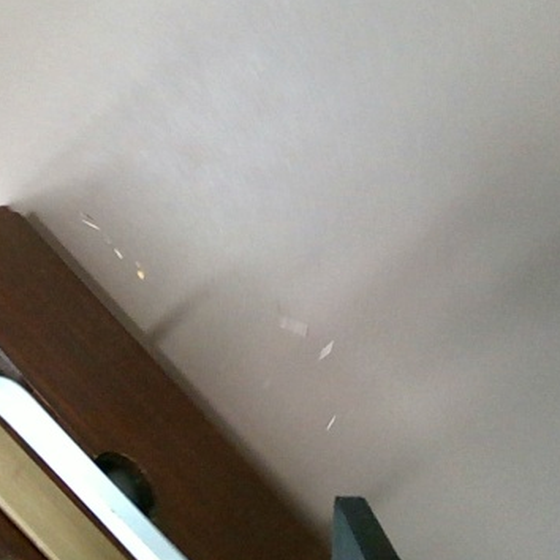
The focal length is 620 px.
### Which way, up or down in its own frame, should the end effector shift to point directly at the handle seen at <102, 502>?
Move the gripper down.

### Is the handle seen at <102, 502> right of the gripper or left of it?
Left, judging by the image.

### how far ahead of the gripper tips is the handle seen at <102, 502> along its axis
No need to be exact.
81 mm ahead.

